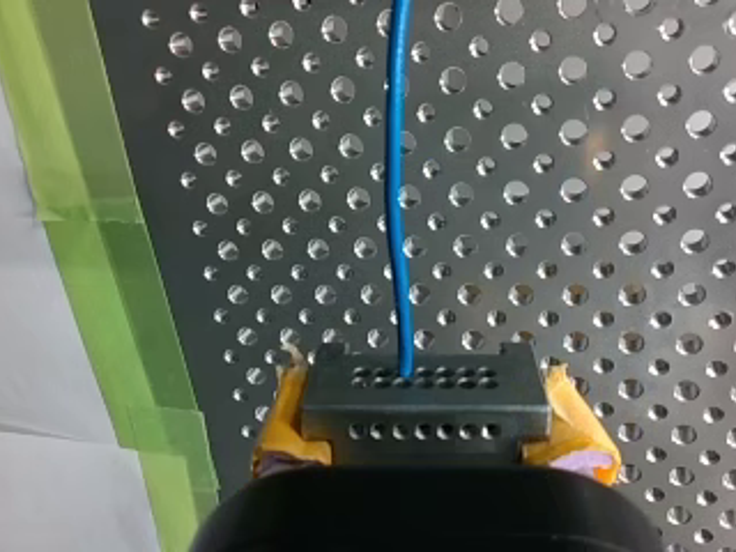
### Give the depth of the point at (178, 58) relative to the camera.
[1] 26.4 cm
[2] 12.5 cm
[1] 26.4 cm

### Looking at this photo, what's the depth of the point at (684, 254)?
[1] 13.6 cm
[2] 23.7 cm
[2] 23.7 cm

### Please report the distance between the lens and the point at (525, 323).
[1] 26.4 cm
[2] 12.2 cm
[1] 26.4 cm

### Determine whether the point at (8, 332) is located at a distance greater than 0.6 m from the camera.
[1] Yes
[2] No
[2] No

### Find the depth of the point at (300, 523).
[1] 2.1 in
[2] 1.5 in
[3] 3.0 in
[3] 3.0 in

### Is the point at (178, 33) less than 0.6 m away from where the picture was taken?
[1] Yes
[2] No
[1] Yes

